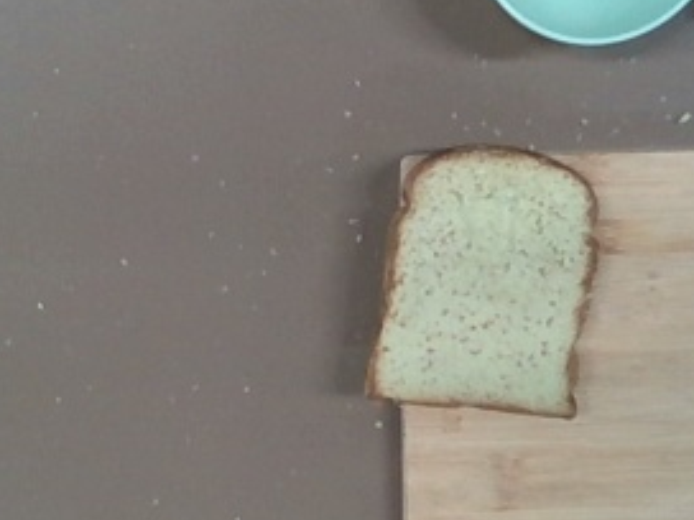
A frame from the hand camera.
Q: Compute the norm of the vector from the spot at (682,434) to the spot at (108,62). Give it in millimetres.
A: 377 mm
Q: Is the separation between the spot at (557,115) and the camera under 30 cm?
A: no
